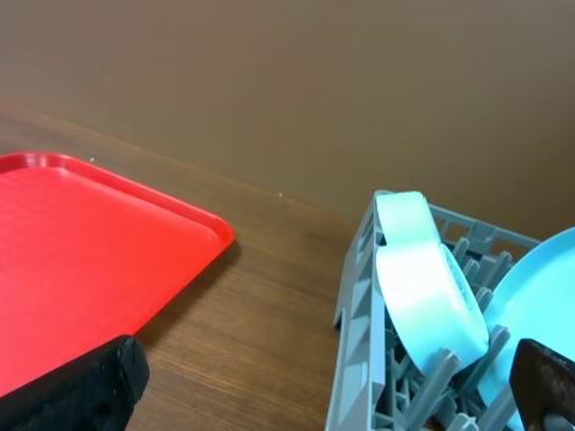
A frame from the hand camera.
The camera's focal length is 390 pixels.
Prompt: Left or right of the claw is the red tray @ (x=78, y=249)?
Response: left

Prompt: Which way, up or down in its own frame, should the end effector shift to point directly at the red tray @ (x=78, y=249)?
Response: down

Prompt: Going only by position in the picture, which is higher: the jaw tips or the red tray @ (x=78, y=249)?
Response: the red tray @ (x=78, y=249)

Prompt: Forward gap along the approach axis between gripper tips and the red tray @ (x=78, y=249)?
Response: 10.1 inches

